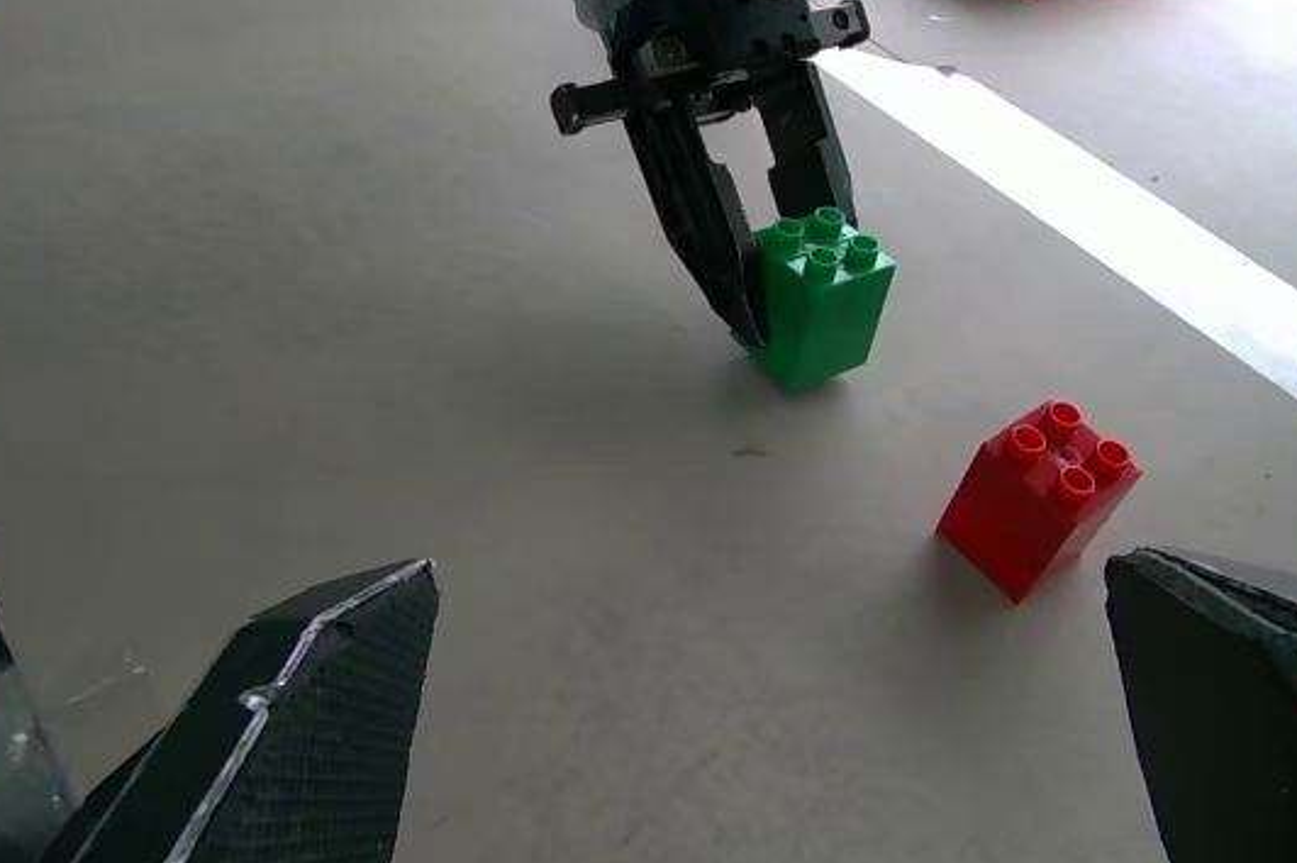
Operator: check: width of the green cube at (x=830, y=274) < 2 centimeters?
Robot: No.
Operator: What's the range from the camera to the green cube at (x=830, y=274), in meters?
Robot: 0.260 meters.
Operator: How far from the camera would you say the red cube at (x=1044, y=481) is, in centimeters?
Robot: 22.8 centimeters.
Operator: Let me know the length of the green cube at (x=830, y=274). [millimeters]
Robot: 51 millimeters.
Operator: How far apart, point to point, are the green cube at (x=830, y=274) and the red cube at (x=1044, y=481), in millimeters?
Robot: 80 millimeters.
